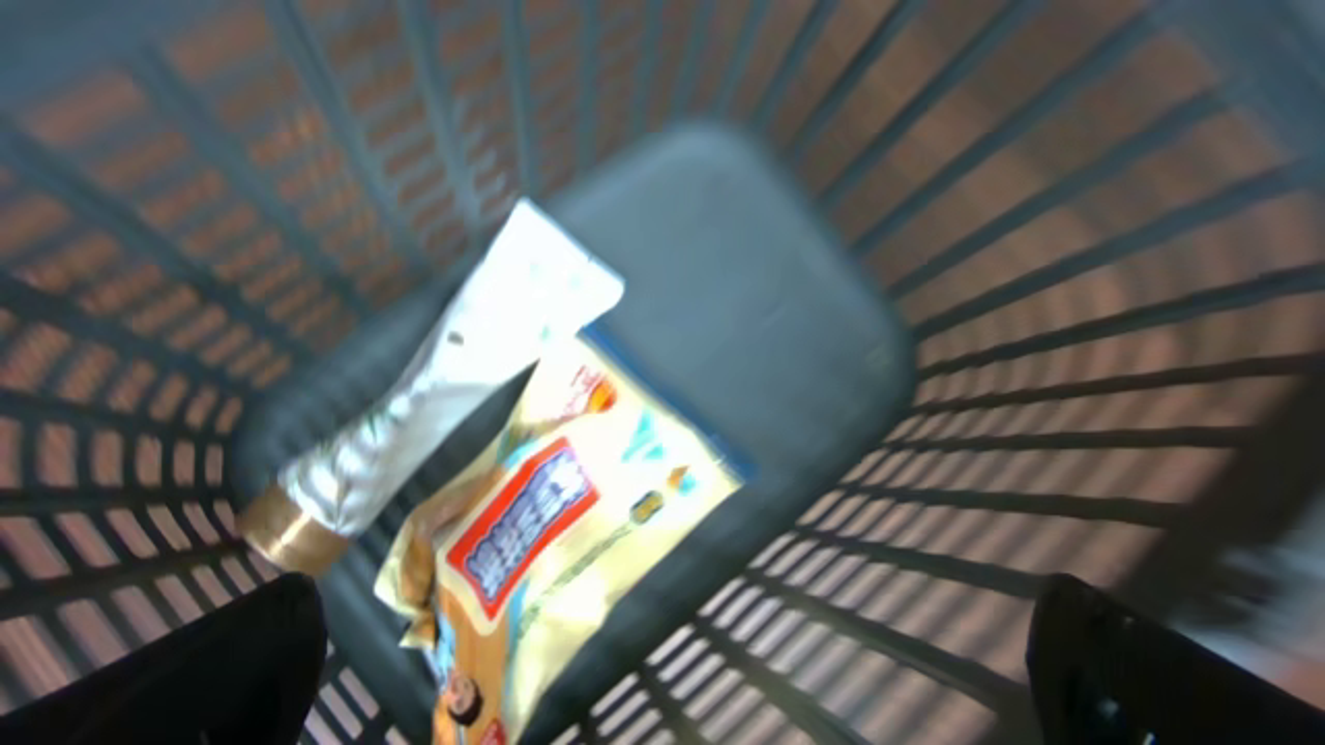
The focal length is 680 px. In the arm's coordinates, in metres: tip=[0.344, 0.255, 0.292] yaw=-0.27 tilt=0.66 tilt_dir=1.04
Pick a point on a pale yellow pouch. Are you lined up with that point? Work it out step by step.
Pale yellow pouch: pixel (531, 541)
Where the gripper would land if lowered vertically: (566, 526)
Gap right in the image: about -0.018 m
Gap up in the image: about -0.007 m
Image right, in the arm's axes = (cos(yaw), sin(yaw)) = (cos(-0.27), sin(-0.27)) = (0.964, -0.267)
Image up, in the arm's axes = (-sin(yaw), cos(yaw)) = (0.267, 0.964)
Move = gap right * image right + gap up * image up = -0.018 * (0.964, -0.267) + (-0.007) * (0.267, 0.964) = (-0.019, -0.002) m
Target = tip + move = (0.344, 0.255) + (-0.019, -0.002) = (0.325, 0.253) m
Distance to move = sqrt((-0.019)^2 + (-0.002)^2) = 0.019 m
Lined up (within 0.02 m)? 0.019 < 0.02, so yes
